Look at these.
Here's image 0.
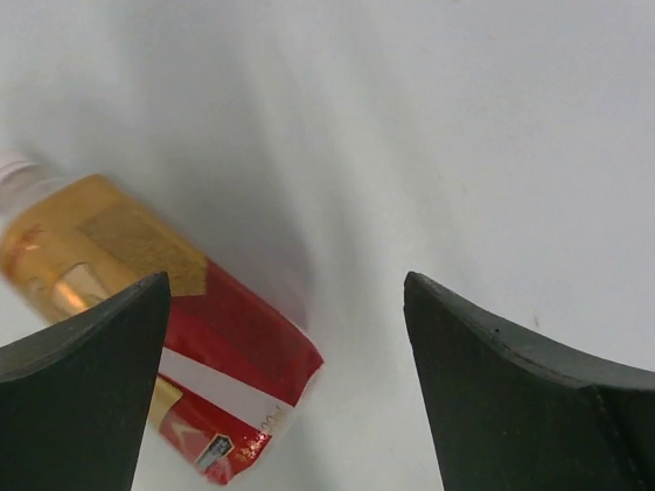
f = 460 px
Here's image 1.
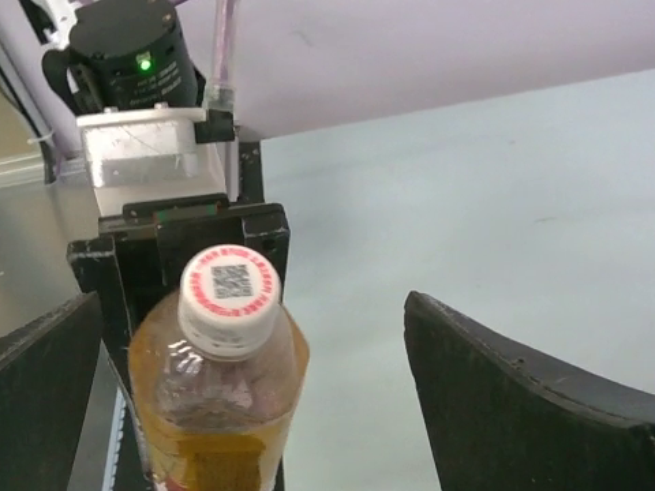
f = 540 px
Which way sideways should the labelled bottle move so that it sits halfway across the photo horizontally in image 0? right
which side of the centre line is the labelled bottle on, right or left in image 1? left
